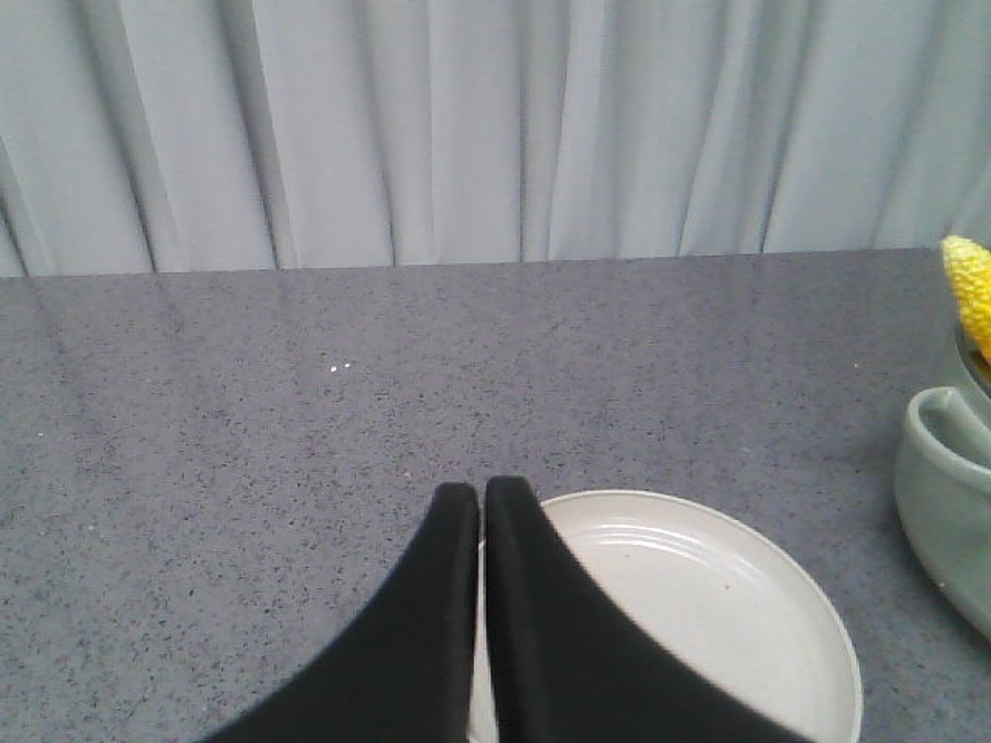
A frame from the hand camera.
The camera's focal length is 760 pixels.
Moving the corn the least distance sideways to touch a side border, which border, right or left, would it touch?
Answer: right
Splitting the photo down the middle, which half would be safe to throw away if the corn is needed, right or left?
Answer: left
